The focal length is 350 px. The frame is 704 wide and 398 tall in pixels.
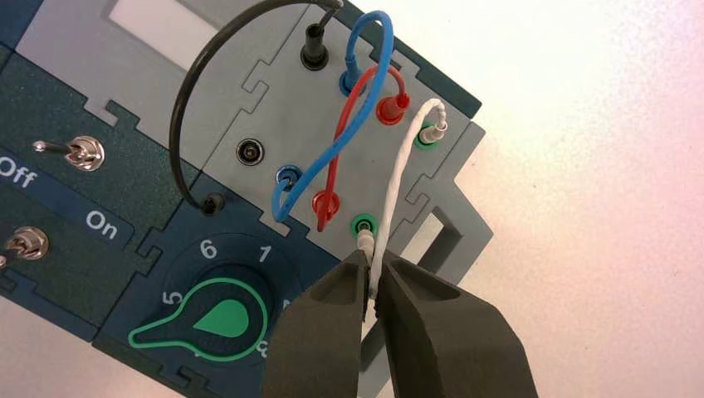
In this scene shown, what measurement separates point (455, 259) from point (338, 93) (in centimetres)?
10.7

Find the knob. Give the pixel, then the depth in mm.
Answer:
(220, 318), 164 mm

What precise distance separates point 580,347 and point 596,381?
0.118 ft

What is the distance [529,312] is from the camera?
29.2cm

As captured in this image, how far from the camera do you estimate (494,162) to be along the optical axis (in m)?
0.274

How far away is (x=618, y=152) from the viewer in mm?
279

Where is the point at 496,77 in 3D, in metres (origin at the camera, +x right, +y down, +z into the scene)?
(0.111, -0.093, 0.266)

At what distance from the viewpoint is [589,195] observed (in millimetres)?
282

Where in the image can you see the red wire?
[332, 175]

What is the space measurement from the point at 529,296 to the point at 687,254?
139mm

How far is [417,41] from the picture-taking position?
0.850 ft

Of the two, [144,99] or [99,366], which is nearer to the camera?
[144,99]

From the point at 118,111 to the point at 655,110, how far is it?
370mm

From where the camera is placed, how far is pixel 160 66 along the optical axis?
0.168m

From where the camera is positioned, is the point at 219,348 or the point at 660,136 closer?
the point at 219,348

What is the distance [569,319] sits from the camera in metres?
0.295

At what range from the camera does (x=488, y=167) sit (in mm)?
274

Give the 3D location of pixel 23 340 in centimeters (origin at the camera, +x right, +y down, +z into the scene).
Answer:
(-24.9, 10.7, 26.8)

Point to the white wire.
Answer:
(394, 186)
